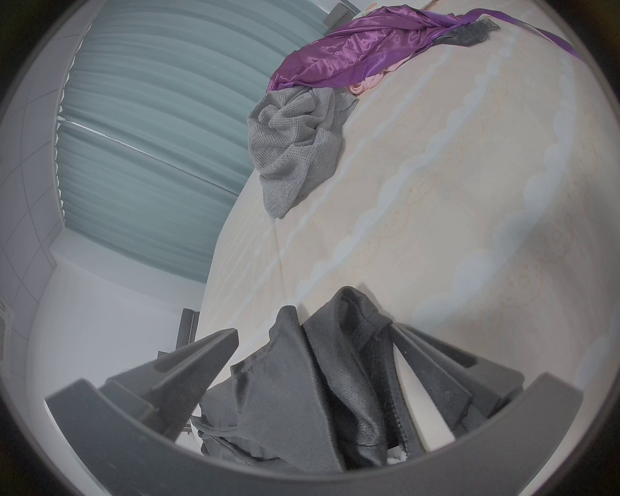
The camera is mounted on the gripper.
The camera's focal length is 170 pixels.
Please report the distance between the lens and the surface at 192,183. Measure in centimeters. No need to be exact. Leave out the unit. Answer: 128
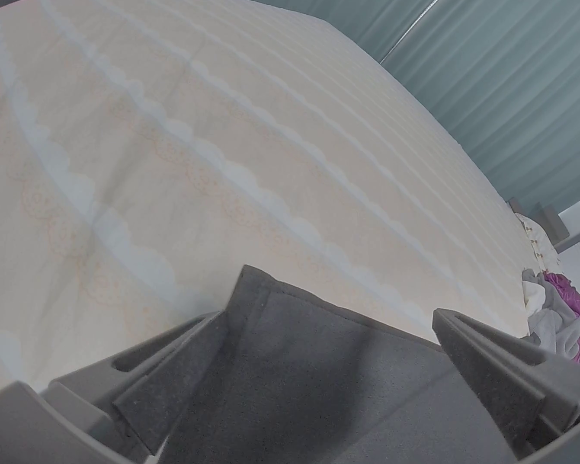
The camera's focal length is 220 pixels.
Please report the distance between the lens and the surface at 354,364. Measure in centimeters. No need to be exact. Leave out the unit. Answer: 12
